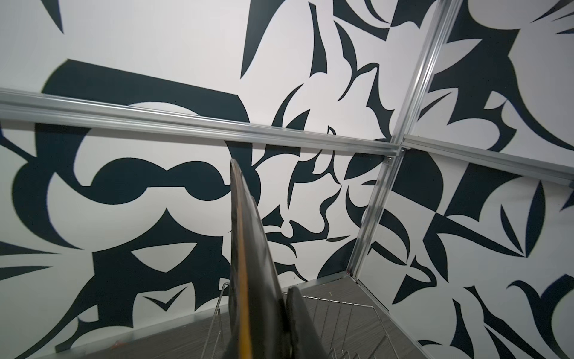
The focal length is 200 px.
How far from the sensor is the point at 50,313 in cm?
35.3

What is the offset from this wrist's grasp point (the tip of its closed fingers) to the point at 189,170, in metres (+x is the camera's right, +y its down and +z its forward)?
(-0.159, -0.070, 0.284)

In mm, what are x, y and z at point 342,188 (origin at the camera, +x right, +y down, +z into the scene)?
(198, 18, 582)

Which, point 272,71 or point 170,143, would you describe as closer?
point 170,143

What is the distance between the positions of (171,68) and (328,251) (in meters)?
0.607

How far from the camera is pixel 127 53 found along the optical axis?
11.09 inches

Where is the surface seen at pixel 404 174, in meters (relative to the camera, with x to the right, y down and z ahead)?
(0.382, -0.021, 0.589)

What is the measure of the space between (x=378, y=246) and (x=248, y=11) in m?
0.687

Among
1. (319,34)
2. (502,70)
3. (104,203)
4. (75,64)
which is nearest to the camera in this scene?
(75,64)

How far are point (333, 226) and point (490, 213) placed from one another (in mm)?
348

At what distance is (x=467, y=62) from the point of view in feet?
1.528

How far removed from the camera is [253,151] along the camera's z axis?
16.58 inches

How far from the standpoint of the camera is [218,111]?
0.361 m

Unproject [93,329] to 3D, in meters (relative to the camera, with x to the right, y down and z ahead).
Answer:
(-0.356, 0.272, 0.395)

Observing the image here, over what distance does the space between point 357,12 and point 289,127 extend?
0.828 feet

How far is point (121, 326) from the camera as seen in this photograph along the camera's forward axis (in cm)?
41.8

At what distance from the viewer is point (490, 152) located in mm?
411

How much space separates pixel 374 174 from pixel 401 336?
0.406m

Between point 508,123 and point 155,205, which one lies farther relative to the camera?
point 508,123

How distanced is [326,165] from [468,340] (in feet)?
1.633

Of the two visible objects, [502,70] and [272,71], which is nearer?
[272,71]

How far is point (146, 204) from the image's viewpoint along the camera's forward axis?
36.6 centimetres

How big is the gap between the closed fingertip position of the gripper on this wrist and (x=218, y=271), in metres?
0.440

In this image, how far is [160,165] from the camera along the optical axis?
35.4cm

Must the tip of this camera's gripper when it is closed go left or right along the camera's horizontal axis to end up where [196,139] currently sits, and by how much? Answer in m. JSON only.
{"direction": "left", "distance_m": 0.139}

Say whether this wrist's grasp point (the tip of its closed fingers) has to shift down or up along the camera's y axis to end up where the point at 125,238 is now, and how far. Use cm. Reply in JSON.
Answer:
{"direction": "down", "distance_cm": 4.7}

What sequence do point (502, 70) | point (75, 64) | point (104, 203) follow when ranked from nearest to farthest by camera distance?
1. point (75, 64)
2. point (104, 203)
3. point (502, 70)
